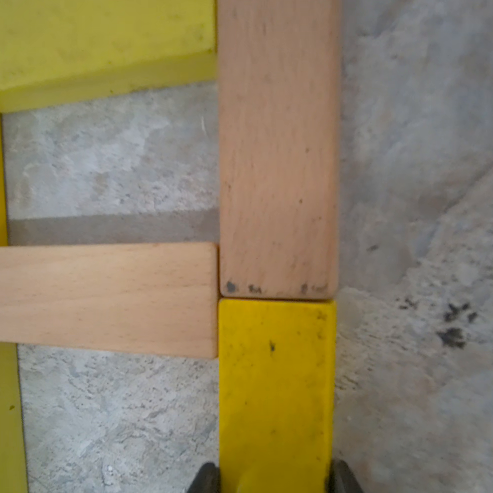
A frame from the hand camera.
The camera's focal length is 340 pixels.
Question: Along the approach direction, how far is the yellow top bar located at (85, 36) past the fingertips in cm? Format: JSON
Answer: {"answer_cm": 5.0}

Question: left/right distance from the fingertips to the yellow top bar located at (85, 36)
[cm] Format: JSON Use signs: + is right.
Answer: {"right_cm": -5.2}

